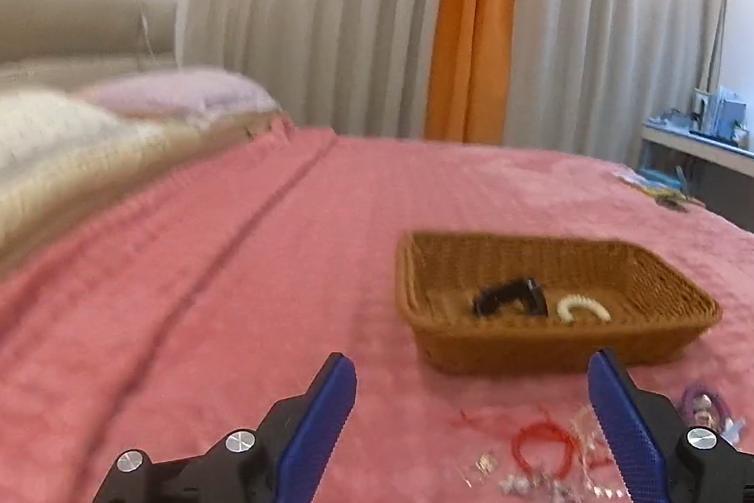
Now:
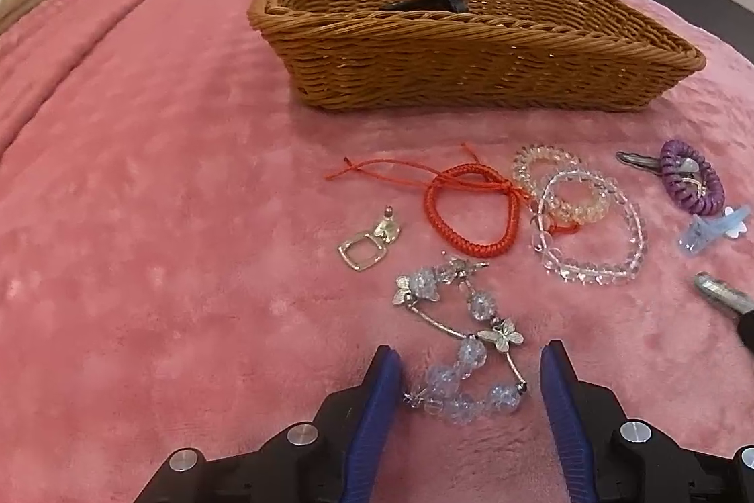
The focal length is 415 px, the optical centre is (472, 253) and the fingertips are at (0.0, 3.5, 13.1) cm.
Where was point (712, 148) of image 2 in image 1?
[731, 378]
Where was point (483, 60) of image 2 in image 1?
[554, 347]
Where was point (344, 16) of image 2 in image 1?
[462, 319]
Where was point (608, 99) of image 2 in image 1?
[646, 355]
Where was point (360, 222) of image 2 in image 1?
[471, 455]
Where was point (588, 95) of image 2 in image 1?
[631, 355]
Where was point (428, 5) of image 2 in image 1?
[516, 296]
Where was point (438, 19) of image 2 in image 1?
[525, 325]
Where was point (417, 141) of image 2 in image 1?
[509, 400]
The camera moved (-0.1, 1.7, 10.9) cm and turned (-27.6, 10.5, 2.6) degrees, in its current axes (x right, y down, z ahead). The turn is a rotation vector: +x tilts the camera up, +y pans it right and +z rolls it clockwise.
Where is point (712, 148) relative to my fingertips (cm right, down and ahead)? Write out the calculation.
Match in image 1: (731, 378)
Lens distortion: too large to triangulate
Depth by eye: about 27.1 cm
Right of the camera: about 18.3 cm
Down from the camera: about -8.0 cm
From the fingertips = (right, down, depth) - fingertips = (18.3, -8.0, 27.1) - (0.0, 3.5, 13.1) = (18.3, -11.5, 14.0) cm
Is that point where the fingertips would close? no
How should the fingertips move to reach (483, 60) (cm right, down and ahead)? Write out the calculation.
Match in image 1: (554, 347)
Lens distortion: too large to triangulate
Depth by eye: about 19.5 cm
Right of the camera: about 0.5 cm
Down from the camera: about -9.8 cm
From the fingertips = (right, down, depth) - fingertips = (0.5, -9.8, 19.5) - (0.0, 3.5, 13.1) = (0.5, -13.3, 6.4) cm
Is that point where the fingertips would close? no
